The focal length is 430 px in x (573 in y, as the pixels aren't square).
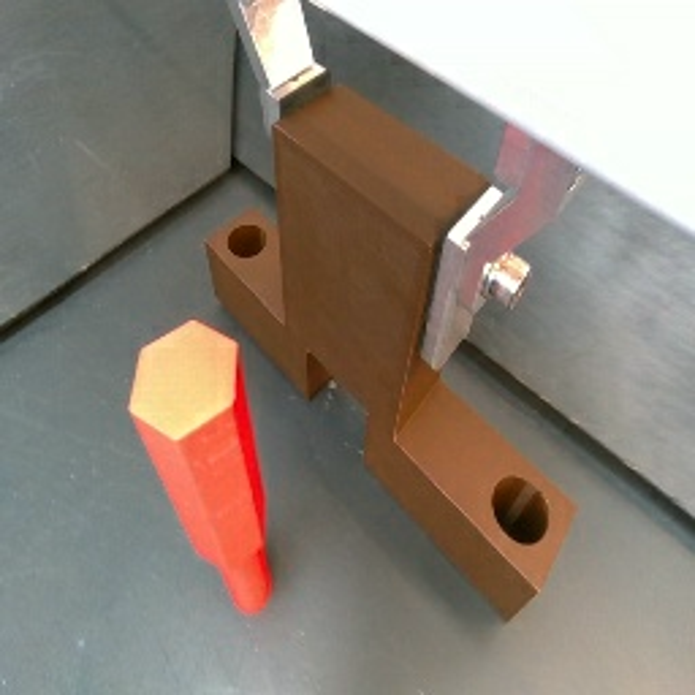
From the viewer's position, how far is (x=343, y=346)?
16.8 cm

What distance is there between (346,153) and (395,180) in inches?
0.70

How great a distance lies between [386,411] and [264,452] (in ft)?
0.195

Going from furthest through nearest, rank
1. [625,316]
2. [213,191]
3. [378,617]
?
[213,191] > [625,316] > [378,617]

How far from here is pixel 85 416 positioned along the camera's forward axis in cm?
19.5

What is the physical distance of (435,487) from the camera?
164 millimetres

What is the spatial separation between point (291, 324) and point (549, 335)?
0.391 ft

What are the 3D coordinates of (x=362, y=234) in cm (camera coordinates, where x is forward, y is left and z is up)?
(13.1, -0.7, 2.7)

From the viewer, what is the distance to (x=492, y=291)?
0.114 m

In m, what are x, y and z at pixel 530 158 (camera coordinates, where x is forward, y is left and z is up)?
(0.095, -0.043, 0.032)

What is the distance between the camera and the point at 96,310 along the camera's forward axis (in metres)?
0.228

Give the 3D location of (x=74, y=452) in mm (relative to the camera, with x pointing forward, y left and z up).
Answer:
(187, 117, -34)

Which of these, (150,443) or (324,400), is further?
(324,400)

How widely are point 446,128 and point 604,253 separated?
0.089 m

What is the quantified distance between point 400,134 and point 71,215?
0.189 meters

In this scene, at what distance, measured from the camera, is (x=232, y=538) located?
110 millimetres

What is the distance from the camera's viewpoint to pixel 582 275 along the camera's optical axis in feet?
0.626

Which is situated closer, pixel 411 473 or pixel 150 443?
pixel 150 443

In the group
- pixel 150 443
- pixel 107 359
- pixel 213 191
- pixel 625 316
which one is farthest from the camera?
pixel 213 191

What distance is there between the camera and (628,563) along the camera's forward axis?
170 millimetres

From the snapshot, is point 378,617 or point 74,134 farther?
point 74,134

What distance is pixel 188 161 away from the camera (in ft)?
0.883

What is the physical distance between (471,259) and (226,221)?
19.5 centimetres
